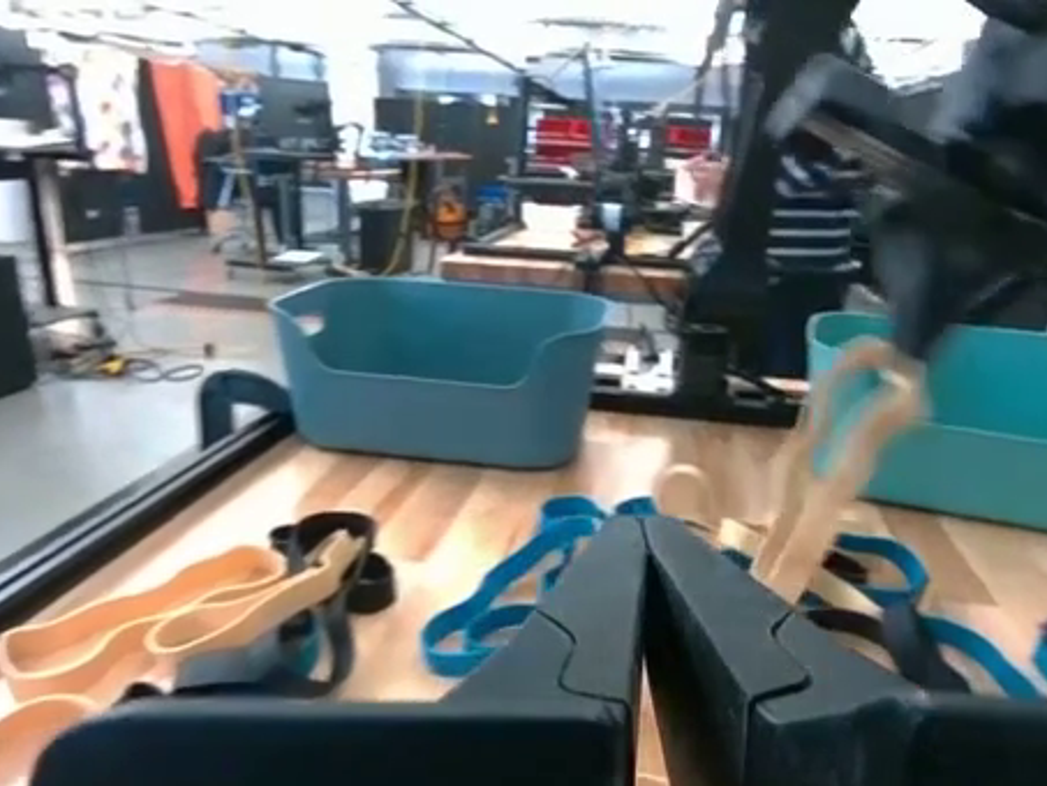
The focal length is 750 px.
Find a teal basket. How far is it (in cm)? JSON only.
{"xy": [484, 357], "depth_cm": 75.9}
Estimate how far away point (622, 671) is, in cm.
6.3
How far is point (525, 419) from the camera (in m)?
0.591
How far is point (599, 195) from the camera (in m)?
1.699
